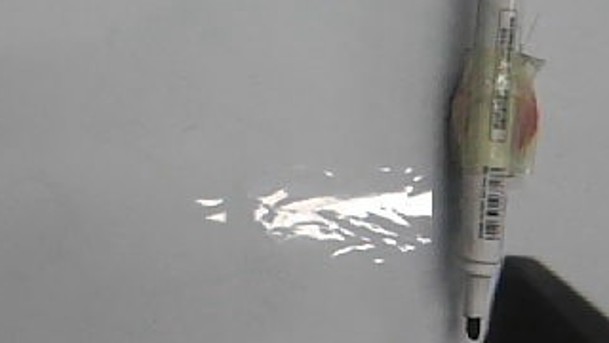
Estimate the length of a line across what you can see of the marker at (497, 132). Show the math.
Physical span: about 2.8 cm
Endpoints: (453, 131), (532, 133)
Apparent span = sqrt((532 - 453)^2 + (133 - 131)^2) = 79 px
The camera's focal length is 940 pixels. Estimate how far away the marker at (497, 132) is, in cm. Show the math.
Distance from the camera = focal length * physical span / apparent span = 940 * 2.8 / 79 = 33.3 cm
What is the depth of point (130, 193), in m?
0.32
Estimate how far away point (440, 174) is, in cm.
33.3
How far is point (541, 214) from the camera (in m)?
0.34
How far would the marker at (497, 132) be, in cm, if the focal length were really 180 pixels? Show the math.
Distance from the camera = focal length * physical span / apparent span = 180 * 2.8 / 79 = 6.4 cm
